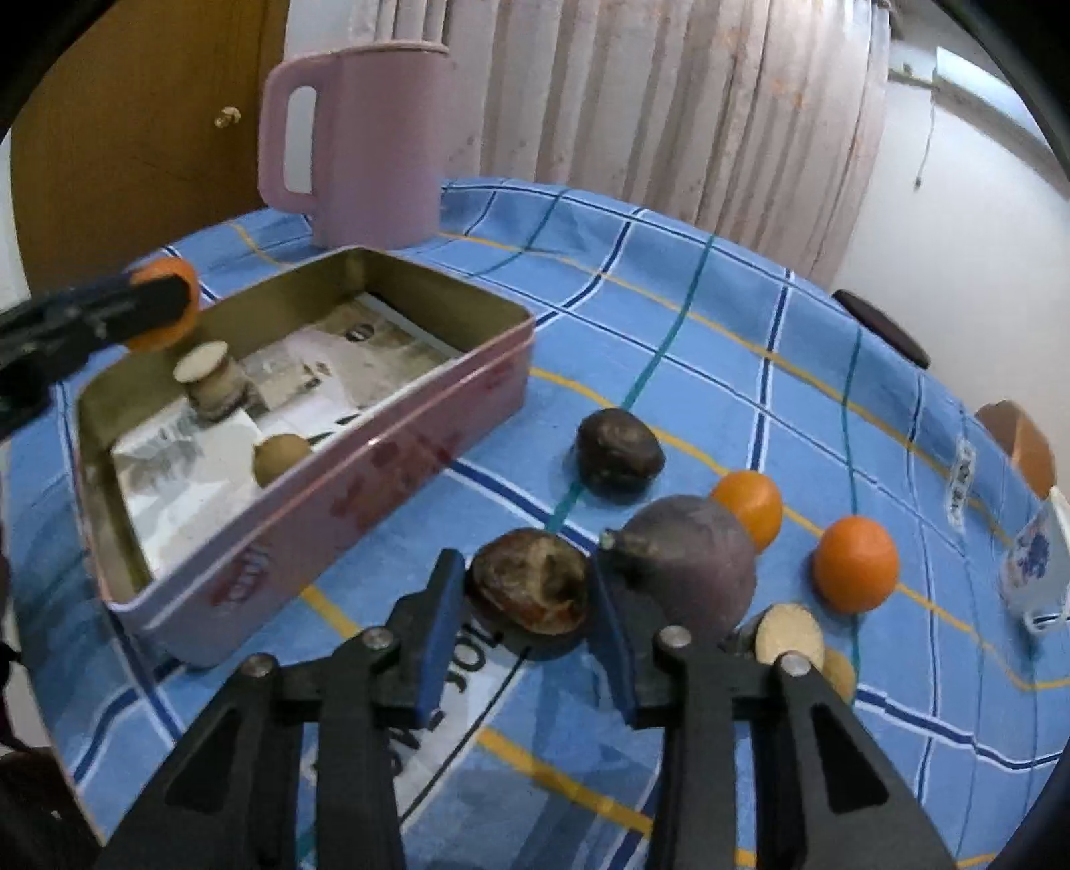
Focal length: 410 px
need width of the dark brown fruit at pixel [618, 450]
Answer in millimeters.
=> 38
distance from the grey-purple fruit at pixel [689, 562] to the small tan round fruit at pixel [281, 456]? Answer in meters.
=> 0.140
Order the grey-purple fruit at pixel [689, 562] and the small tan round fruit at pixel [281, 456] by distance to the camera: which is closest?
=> grey-purple fruit
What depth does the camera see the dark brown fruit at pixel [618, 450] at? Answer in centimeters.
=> 15.9
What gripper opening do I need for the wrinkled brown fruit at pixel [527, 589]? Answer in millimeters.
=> 33
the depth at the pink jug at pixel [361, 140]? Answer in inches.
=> 10.1
